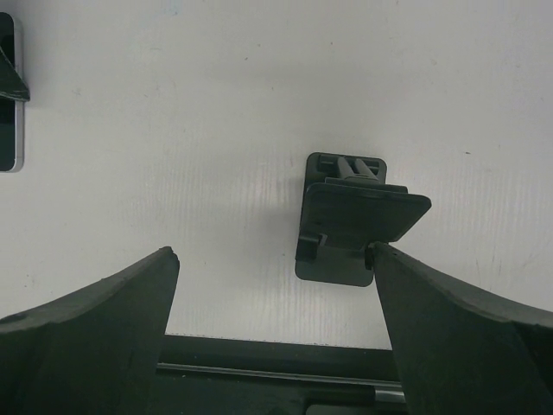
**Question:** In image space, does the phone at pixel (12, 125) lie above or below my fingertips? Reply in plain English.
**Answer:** The phone at pixel (12, 125) appears above the fingertips in the photo.

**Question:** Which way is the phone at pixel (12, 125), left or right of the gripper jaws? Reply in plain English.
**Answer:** That's left.

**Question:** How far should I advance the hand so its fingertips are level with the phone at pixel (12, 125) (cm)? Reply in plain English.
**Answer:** Roughly 18 centimeters ahead of the tips.

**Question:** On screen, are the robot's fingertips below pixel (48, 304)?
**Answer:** No.

